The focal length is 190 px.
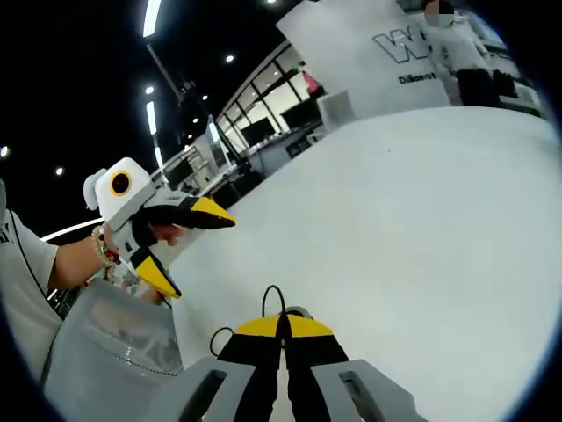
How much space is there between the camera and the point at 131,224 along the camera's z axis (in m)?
0.157

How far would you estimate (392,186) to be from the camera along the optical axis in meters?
0.267

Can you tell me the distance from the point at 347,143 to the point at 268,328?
0.664 meters

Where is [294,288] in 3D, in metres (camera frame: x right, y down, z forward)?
(0.013, 0.079, 0.213)

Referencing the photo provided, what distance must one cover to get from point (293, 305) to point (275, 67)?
3.882m

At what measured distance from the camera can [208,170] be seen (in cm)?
425.0

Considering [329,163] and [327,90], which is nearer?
[329,163]

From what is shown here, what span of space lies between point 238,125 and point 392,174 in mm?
4990

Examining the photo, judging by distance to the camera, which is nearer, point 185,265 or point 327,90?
point 185,265

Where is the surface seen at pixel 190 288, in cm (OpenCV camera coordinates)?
(-19.4, 13.8, 33.9)

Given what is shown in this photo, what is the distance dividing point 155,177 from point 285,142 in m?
4.368

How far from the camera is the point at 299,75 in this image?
8.166 ft

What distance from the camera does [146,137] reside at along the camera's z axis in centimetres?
289.0

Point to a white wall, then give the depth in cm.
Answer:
(342, 75), 157.0 cm

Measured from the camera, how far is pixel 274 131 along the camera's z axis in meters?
2.666

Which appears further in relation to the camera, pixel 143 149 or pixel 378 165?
pixel 143 149

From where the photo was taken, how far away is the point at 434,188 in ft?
0.676

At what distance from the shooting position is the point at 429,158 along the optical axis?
10.44 inches
